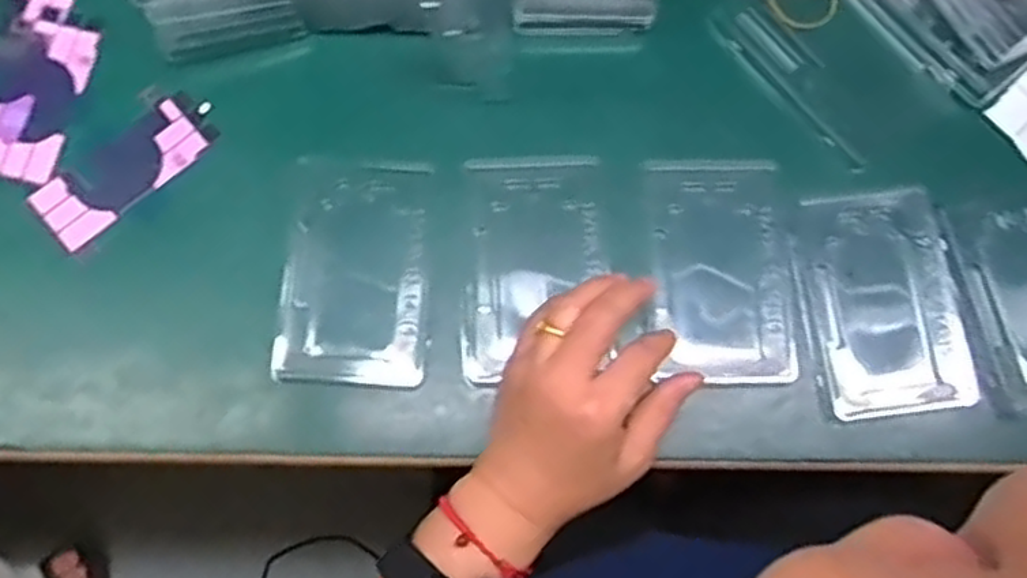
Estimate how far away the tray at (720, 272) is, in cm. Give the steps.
Endpoints: (715, 160), (731, 385)
Actual size: about 13.2 cm
Size in the image = sqrt((731 - 715)^2 + (385 - 160)^2) = 226 px
Focal length: about 900 px
Depth = focal length * actual size / size in the image = 900 * 13.2 / 226 = 52.6 cm
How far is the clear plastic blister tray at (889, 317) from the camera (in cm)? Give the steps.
Endpoints: (861, 193), (909, 414)
Actual size: about 13.2 cm
Size in the image = sqrt((909 - 861)^2 + (414 - 193)^2) = 226 px
Depth = focal length * actual size / size in the image = 900 * 13.2 / 226 = 52.6 cm
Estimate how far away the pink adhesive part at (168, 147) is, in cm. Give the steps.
Endpoints: (47, 227), (196, 113)
Actual size: about 11.1 cm
Size in the image = sqrt((196 - 47)^2 + (227 - 113)^2) = 188 px
Depth = focal length * actual size / size in the image = 900 * 11.1 / 188 = 53.1 cm
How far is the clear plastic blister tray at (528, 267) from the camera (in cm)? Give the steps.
Endpoints: (495, 158), (495, 384)
Actual size: about 13.0 cm
Size in the image = 384 - 158 = 226 px
Depth = focal length * actual size / size in the image = 900 * 13.0 / 226 = 51.8 cm
